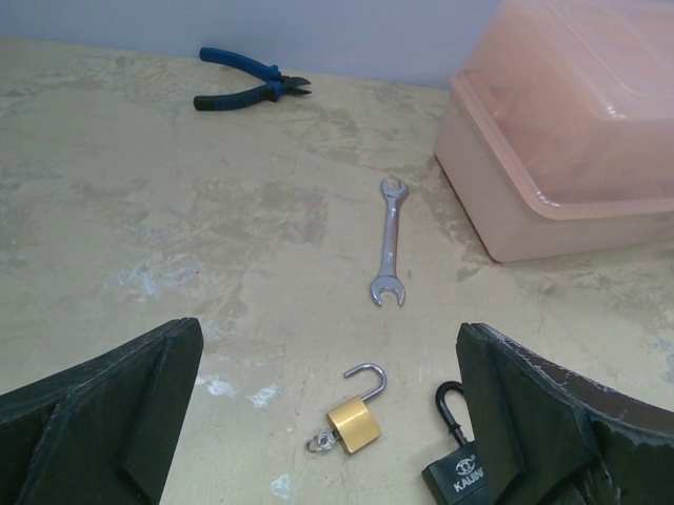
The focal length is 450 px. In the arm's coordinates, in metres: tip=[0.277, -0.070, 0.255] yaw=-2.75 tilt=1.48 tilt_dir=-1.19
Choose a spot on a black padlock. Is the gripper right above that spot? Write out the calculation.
Black padlock: pixel (455, 478)
Spot straight below the gripper: (278, 477)
Gap right in the image: about 0.132 m
Gap up in the image: about 0.001 m
Image right, in the arm's axes = (cos(yaw), sin(yaw)) = (cos(-2.75), sin(-2.75)) = (-0.924, -0.382)
Image up, in the arm's axes = (-sin(yaw), cos(yaw)) = (0.382, -0.924)
Move = gap right * image right + gap up * image up = 0.132 * (-0.924, -0.382) + 0.001 * (0.382, -0.924) = (-0.122, -0.051) m
New position = tip + move = (0.277, -0.070) + (-0.122, -0.051) = (0.155, -0.121) m
Distance to move = sqrt((-0.122)^2 + (-0.051)^2) = 0.132 m
Lined up (within 0.02 m)? 0.132 >= 0.02, so no
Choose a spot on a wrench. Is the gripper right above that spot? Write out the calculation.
Wrench: pixel (387, 283)
Spot straight below the gripper: (278, 477)
Gap right in the image: about 0.090 m
Gap up in the image: about 0.181 m
Image right, in the arm's axes = (cos(yaw), sin(yaw)) = (cos(-2.75), sin(-2.75)) = (-0.924, -0.382)
Image up, in the arm's axes = (-sin(yaw), cos(yaw)) = (0.382, -0.924)
Move = gap right * image right + gap up * image up = 0.090 * (-0.924, -0.382) + 0.181 * (0.382, -0.924) = (-0.014, -0.202) m
New position = tip + move = (0.277, -0.070) + (-0.014, -0.202) = (0.263, -0.272) m
Distance to move = sqrt((-0.014)^2 + (-0.202)^2) = 0.202 m
Lined up (within 0.02 m)? 0.202 >= 0.02, so no
